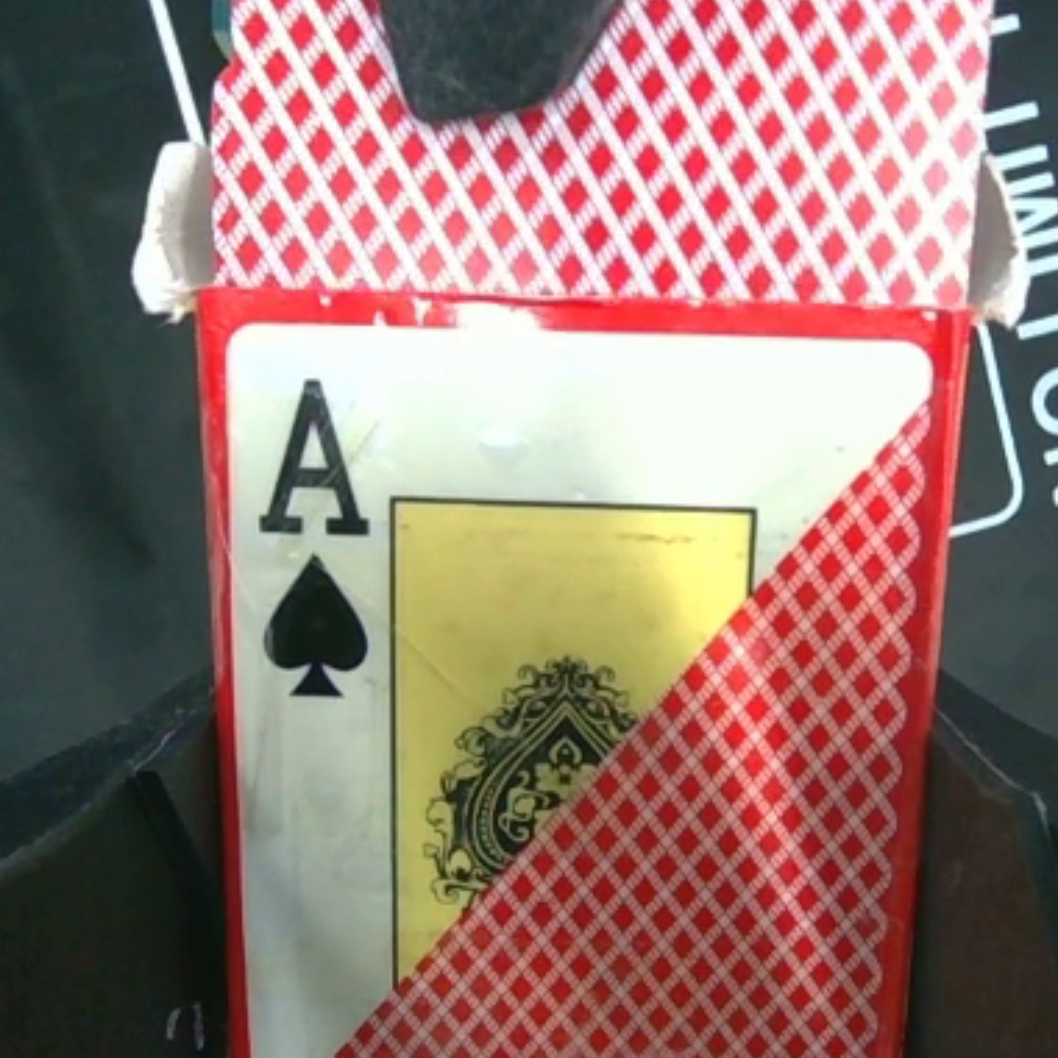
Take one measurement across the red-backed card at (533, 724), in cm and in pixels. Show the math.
Actual span ≈ 6.2 cm
Opposite edges: (224, 717), (922, 733)
Span in pixels = sqrt((922 - 224)^2 + (733 - 717)^2) = 698 px
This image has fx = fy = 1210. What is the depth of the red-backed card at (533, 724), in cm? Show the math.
Depth = focal length * actual span / span in pixels = 1210 * 6.2 / 698 = 10.7 cm
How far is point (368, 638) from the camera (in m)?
0.10
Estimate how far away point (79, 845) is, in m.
0.08
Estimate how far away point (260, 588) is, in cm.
10.5
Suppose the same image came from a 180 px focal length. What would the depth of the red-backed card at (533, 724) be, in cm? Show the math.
Depth = focal length * actual span / span in pixels = 180 * 6.2 / 698 = 1.6 cm
